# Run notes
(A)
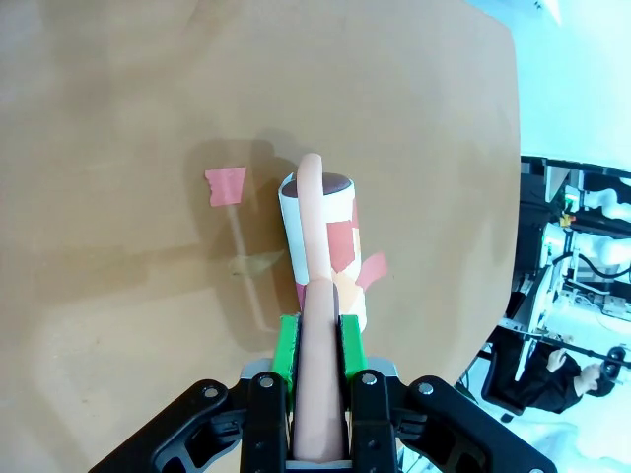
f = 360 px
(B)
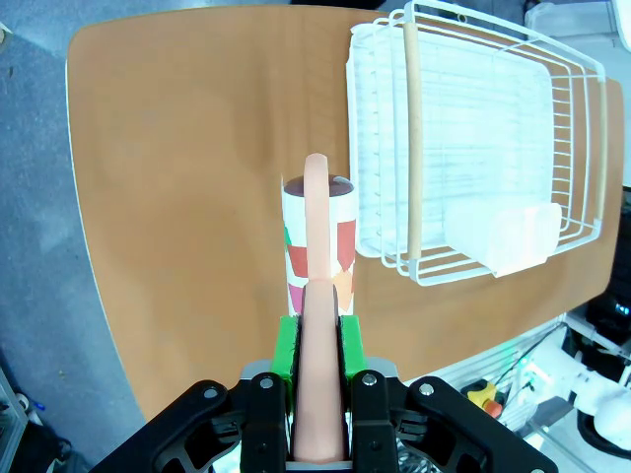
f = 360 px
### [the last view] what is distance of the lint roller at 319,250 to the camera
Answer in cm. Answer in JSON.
{"value_cm": 15.6}

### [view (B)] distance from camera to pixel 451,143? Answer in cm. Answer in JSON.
{"value_cm": 49.0}

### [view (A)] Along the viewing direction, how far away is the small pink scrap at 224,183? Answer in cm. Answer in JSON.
{"value_cm": 18.5}

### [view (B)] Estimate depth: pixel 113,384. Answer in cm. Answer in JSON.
{"value_cm": 117.8}

